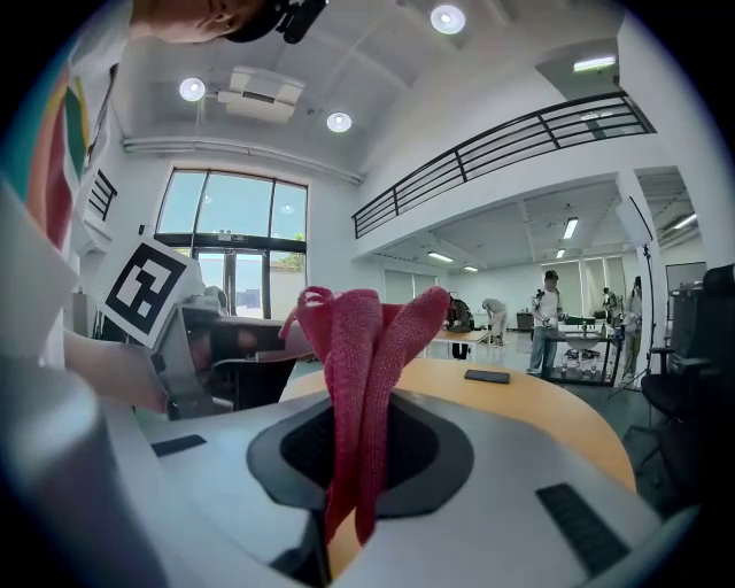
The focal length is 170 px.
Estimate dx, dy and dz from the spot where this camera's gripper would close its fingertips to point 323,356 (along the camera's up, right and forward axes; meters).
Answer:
(0.022, -0.016, -0.013)

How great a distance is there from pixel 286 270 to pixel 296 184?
2331 mm

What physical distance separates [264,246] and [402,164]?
362.7 centimetres

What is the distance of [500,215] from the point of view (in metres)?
2.519

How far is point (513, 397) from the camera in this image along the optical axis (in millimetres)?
400

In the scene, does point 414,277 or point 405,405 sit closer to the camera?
point 405,405

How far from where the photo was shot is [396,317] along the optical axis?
99mm

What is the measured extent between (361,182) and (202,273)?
4649 millimetres

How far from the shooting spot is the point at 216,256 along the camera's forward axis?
123.37 inches

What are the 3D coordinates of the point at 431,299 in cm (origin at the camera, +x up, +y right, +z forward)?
(0.1, 4.1, 10.2)

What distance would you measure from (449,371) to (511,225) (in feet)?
12.587

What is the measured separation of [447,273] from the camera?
241.53 inches

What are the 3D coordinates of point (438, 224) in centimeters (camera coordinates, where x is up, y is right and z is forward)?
(131.0, 127.1, 273.1)

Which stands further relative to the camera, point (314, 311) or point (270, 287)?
point (270, 287)

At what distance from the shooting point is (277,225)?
3.729m

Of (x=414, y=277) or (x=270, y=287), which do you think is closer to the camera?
(x=270, y=287)

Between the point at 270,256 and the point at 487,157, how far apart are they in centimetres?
473.1

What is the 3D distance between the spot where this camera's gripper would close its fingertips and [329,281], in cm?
421.4

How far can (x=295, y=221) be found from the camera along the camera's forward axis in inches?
155.47

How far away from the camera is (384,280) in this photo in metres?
5.112

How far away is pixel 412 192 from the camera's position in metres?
3.043

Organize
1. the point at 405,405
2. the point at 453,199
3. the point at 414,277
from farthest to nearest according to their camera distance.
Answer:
the point at 414,277, the point at 453,199, the point at 405,405

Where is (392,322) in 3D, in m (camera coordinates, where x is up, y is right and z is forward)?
(-0.013, 0.016, 0.099)

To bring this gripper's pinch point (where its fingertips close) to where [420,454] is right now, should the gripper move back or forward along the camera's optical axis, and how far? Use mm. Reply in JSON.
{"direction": "back", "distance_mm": 46}

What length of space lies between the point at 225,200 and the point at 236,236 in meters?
0.934

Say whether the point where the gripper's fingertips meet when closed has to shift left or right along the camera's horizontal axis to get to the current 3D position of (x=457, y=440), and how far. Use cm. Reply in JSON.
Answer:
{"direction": "right", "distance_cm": 4.1}

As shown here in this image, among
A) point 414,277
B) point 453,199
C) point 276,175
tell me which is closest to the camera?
point 453,199
